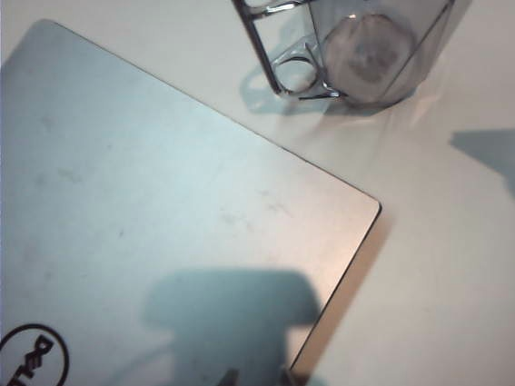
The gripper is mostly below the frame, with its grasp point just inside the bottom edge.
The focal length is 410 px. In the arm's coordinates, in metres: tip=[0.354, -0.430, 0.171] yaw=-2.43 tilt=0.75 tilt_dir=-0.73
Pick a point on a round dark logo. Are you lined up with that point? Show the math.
Round dark logo: pixel (33, 350)
Spot straight below the gripper: (302, 349)
Offset right in the image: about -0.136 m
Offset up in the image: about -0.004 m
Image right, in the arm's axes = (cos(yaw), sin(yaw)) = (cos(-2.43), sin(-2.43)) = (-0.757, -0.653)
Image up, in the arm's axes = (-sin(yaw), cos(yaw)) = (0.653, -0.757)
Move = offset right * image right + offset up * image up = -0.136 * (-0.757, -0.653) + (-0.004) * (0.653, -0.757) = (0.100, 0.092) m
Goal = tip + move = (0.354, -0.430) + (0.100, 0.092) = (0.454, -0.338) m
Length of the move = sqrt(0.100^2 + 0.092^2) = 0.136 m
Lined up (within 0.02 m)? 0.136 >= 0.02, so no
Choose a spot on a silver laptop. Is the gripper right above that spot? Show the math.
Silver laptop: pixel (178, 252)
Spot straight below the gripper: (302, 349)
Offset right in the image: about -0.064 m
Offset up in the image: about 0.046 m
Image right, in the arm's axes = (cos(yaw), sin(yaw)) = (cos(-2.43), sin(-2.43)) = (-0.757, -0.653)
Image up, in the arm's axes = (-sin(yaw), cos(yaw)) = (0.653, -0.757)
Move = offset right * image right + offset up * image up = -0.064 * (-0.757, -0.653) + 0.046 * (0.653, -0.757) = (0.078, 0.007) m
Goal = tip + move = (0.354, -0.430) + (0.078, 0.007) = (0.432, -0.423) m
Length of the move = sqrt(0.078^2 + 0.007^2) = 0.078 m
Lined up (within 0.02 m)? 0.078 >= 0.02, so no
